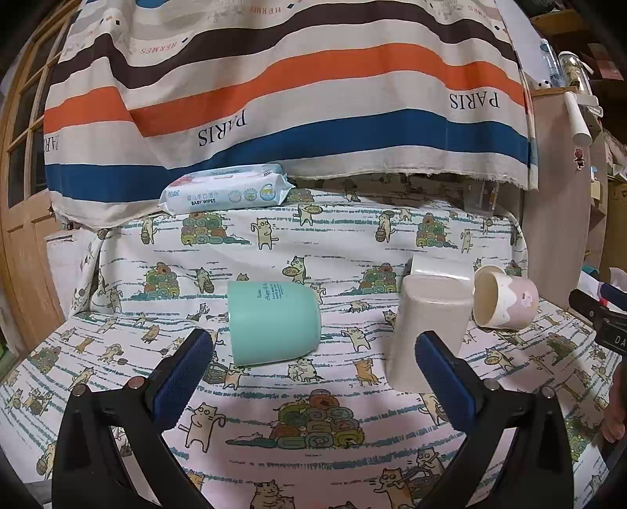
How far does the camera sit from the mint cup at (274, 322) in inches? Number only.
8.4

Depth to the spot at pixel (493, 350), please. Answer in inches. Number only.
9.3

How long would a straight line from the mint cup at (274, 322) to the spot at pixel (255, 336) be in inches? Number only.
0.8

Estimate how far from the lens the spot at pixel (328, 70) is. Answer in inches. Number only.
12.7

Give me the direct distance from the spot at pixel (273, 80) to the spot at pixel (488, 366). Answer in inches. Number only.
21.5

I'd like to know the distance between the spot at pixel (190, 82) and the spot at pixel (328, 70). Answer in inches. Number only.
9.6

Relative to the camera, is the spot at pixel (190, 82) farther off than the spot at pixel (194, 424)? Write 1 for yes and 0 for no.
1

